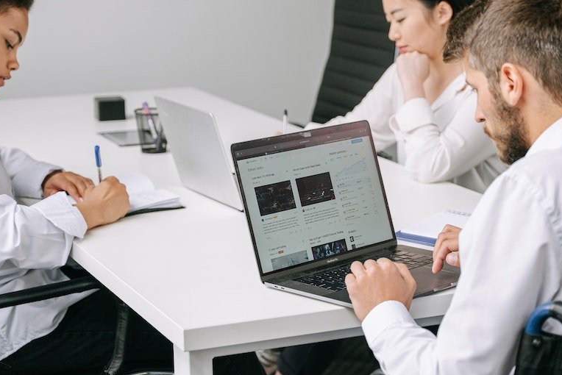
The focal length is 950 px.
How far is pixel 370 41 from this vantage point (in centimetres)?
353

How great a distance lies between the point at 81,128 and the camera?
3039 mm

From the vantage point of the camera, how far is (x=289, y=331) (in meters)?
1.50

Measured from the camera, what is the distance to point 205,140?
212 centimetres

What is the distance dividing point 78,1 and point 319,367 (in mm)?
2122

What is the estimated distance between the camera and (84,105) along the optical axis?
3.45 metres

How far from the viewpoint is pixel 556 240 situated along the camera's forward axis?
3.82 feet

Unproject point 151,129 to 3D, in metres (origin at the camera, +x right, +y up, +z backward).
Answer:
(-0.39, 0.18, -2.92)

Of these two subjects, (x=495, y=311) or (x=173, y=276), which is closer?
(x=495, y=311)

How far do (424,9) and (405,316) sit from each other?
1428 mm

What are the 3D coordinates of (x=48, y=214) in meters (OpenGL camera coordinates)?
(-0.45, -0.05, -1.87)

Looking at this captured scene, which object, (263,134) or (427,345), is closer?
(427,345)

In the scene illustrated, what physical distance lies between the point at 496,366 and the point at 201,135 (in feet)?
3.57

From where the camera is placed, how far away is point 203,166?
7.13ft

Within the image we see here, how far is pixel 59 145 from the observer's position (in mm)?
2783

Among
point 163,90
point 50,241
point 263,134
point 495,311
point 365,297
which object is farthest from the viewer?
point 163,90

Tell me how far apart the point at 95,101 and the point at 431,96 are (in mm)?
1145

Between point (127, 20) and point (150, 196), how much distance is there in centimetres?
204

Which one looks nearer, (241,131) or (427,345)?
(427,345)

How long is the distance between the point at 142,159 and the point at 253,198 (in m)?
1.02

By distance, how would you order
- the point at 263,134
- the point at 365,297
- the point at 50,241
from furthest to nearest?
the point at 263,134, the point at 50,241, the point at 365,297

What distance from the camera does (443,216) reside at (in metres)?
2.00

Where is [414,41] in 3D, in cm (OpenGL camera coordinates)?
(37, 41, -266)
